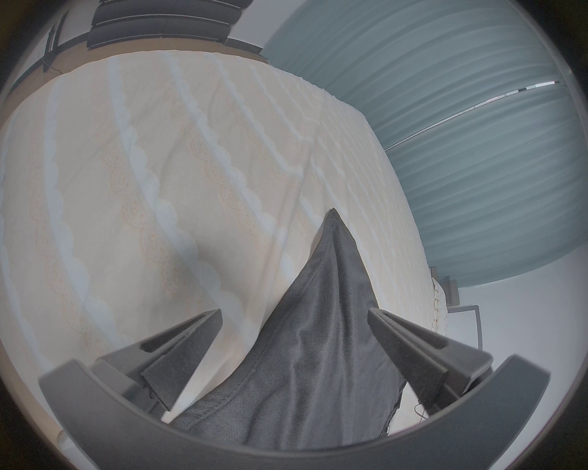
The range from the camera to point column 224, row 269 is 117 millimetres.
Of point column 228, row 126 and point column 345, row 199, the one nearer the lens is point column 228, row 126.
Looking at point column 232, row 149 and point column 397, row 298, what sits nearer the lens is point column 232, row 149.
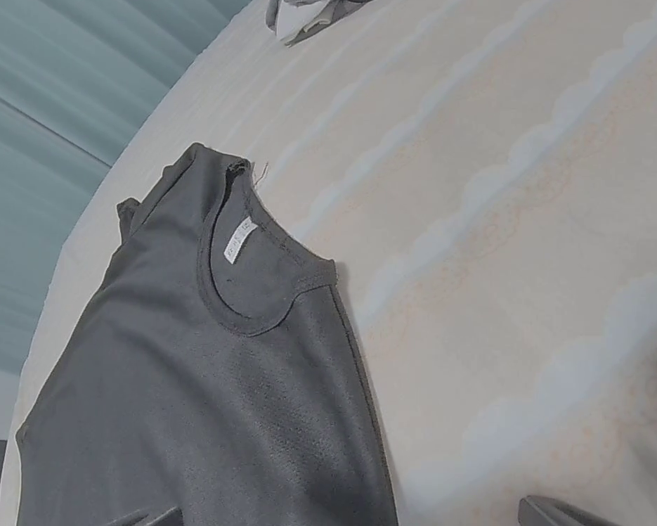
The range from the camera to point column 339, row 485 is 114 millimetres.
Of point column 228, row 50 and point column 271, row 406, the one nearer the lens is point column 271, row 406.
Looking at point column 408, row 197 and point column 96, row 103, what sits nearer the lens is point column 408, row 197.
